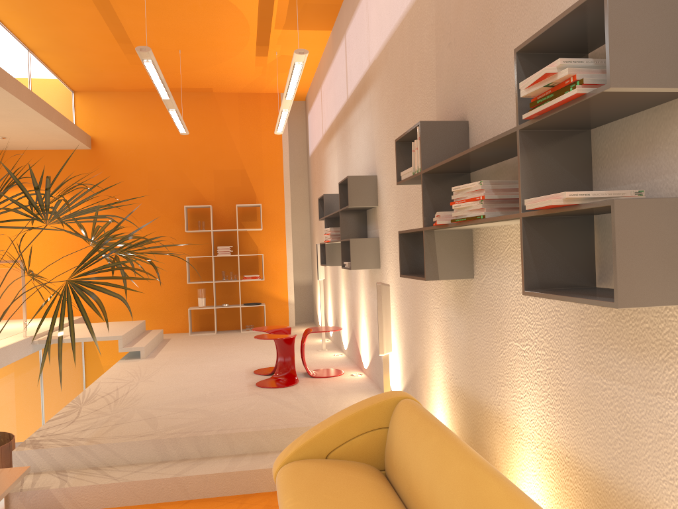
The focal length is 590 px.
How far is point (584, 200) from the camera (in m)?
1.64
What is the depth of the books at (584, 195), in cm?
166.3
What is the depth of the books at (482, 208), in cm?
233.5
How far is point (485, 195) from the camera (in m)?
2.33
